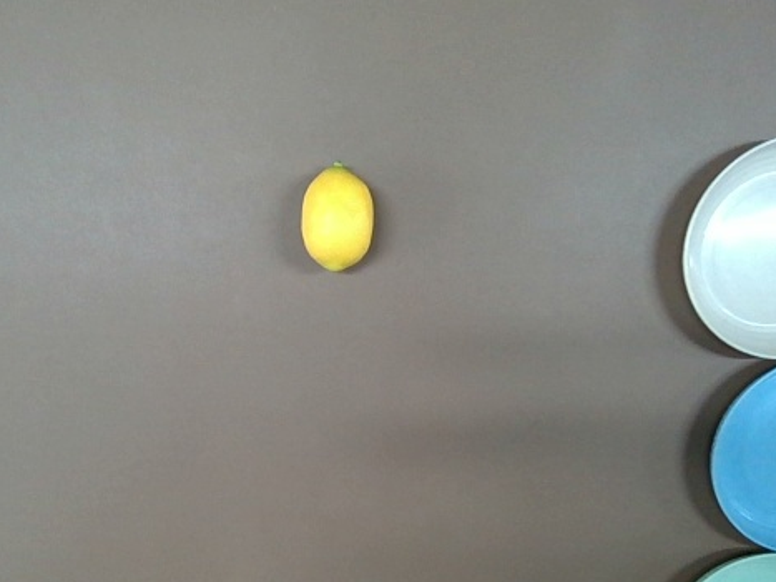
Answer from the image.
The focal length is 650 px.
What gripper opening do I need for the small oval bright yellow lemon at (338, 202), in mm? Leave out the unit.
61
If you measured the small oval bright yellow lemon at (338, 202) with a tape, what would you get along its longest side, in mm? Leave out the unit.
90
